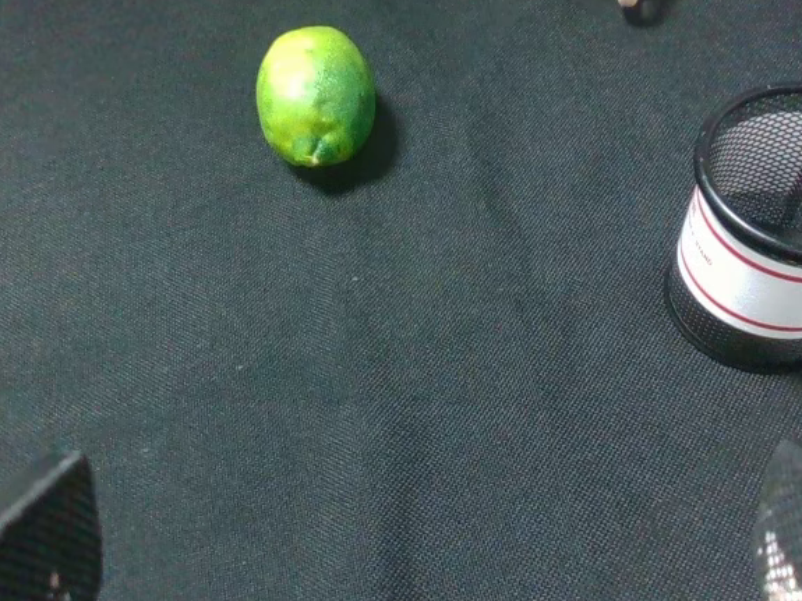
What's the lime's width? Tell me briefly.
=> Probably around 6.2 centimetres.
